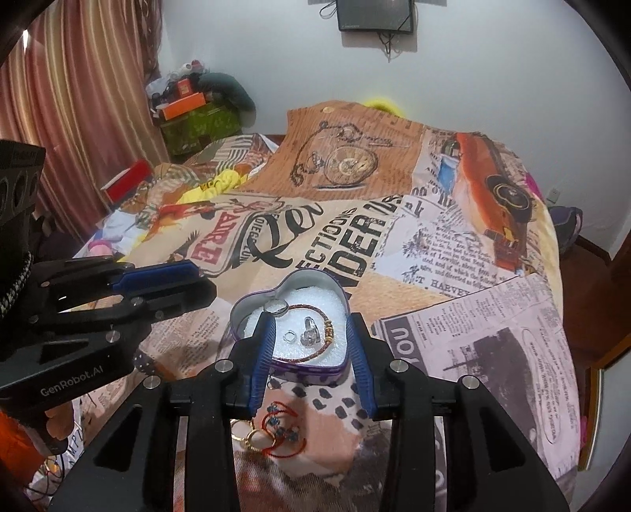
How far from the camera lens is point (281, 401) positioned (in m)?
0.164

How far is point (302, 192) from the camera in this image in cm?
54.0

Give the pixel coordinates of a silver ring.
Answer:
(276, 307)

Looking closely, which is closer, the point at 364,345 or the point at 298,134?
the point at 364,345

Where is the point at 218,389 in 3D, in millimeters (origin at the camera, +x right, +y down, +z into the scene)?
(-28, 41, 66)

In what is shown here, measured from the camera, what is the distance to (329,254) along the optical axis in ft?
0.928

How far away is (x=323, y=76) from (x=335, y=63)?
0.119m

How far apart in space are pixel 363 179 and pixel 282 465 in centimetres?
52.1

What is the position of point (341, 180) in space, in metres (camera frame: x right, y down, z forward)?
(0.078, -0.181, 0.532)

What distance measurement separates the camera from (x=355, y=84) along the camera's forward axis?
111.2 cm

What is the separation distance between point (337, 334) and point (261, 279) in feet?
0.366

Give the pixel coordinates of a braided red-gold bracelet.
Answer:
[329,333]

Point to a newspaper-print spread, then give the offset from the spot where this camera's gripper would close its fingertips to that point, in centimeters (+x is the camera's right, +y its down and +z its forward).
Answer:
(434, 244), offset (15.6, -5.6, 14.5)

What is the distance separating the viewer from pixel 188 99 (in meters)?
1.130

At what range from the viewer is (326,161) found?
0.562m

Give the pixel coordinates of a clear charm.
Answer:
[308, 334]

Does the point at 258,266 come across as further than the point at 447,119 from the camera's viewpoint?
No

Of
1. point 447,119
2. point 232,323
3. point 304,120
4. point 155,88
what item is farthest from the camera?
point 155,88

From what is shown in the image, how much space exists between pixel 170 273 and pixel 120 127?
189.2cm

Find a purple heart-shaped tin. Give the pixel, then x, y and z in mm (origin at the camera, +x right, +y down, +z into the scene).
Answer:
[300, 368], at (-5, 77, 162)

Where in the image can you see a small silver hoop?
(288,336)

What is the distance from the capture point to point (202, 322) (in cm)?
21.8

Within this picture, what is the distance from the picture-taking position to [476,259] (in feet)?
0.816
